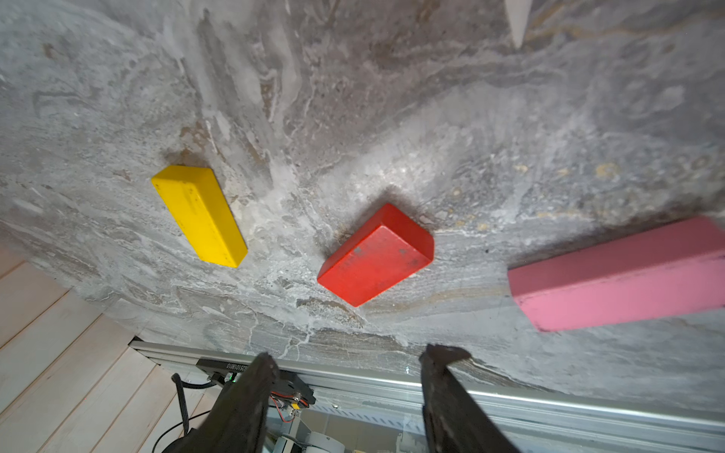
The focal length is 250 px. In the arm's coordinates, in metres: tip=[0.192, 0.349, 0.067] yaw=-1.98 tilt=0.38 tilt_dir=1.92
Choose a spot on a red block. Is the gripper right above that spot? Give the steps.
Red block: at (376, 255)
Spot straight below the gripper: (373, 276)
Gap right in the image ≈ 0.000 m
Gap up in the image ≈ 0.015 m
Image right, in the arm's axes = (cos(yaw), sin(yaw)) = (cos(-1.98), sin(-1.98)) = (-0.398, -0.917)
Image up, in the arm's axes = (-sin(yaw), cos(yaw)) = (0.917, -0.398)
Move = gap right × image right + gap up × image up = 0.000 × (-0.398, -0.917) + 0.015 × (0.917, -0.398) = (0.014, -0.006) m
Target = tip + move = (0.192, 0.349) + (0.014, -0.006) = (0.206, 0.343) m
Distance to move = √(0.014² + (-0.006)²) = 0.015 m
Lined up (within 0.02 m)? 0.015 < 0.02, so yes
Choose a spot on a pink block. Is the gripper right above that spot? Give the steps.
Pink block: at (619, 275)
Spot straight below the gripper: (373, 276)
Gap right in the image ≈ 0.085 m
Gap up in the image ≈ 0.030 m
Image right, in the arm's axes = (cos(yaw), sin(yaw)) = (cos(-1.98), sin(-1.98)) = (-0.398, -0.917)
Image up, in the arm's axes = (-sin(yaw), cos(yaw)) = (0.917, -0.398)
Move = gap right × image right + gap up × image up = 0.085 × (-0.398, -0.917) + 0.030 × (0.917, -0.398) = (-0.006, -0.090) m
Target = tip + move = (0.192, 0.349) + (-0.006, -0.090) = (0.186, 0.259) m
Distance to move = √((-0.006)² + (-0.090)²) = 0.090 m
Lined up (within 0.02 m)? 0.090 ≥ 0.02, so no
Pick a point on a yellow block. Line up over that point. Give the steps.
Yellow block: at (199, 216)
Spot straight below the gripper: (373, 276)
Gap right in the image ≈ -0.094 m
Gap up in the image ≈ 0.016 m
Image right, in the arm's axes = (cos(yaw), sin(yaw)) = (cos(-1.98), sin(-1.98)) = (-0.398, -0.917)
Image up, in the arm's axes = (-sin(yaw), cos(yaw)) = (0.917, -0.398)
Move = gap right × image right + gap up × image up = -0.094 × (-0.398, -0.917) + 0.016 × (0.917, -0.398) = (0.052, 0.080) m
Target = tip + move = (0.192, 0.349) + (0.052, 0.080) = (0.244, 0.429) m
Distance to move = √(0.052² + 0.080²) = 0.095 m
Lined up before moving (within 0.02 m)? 0.095 ≥ 0.02, so no
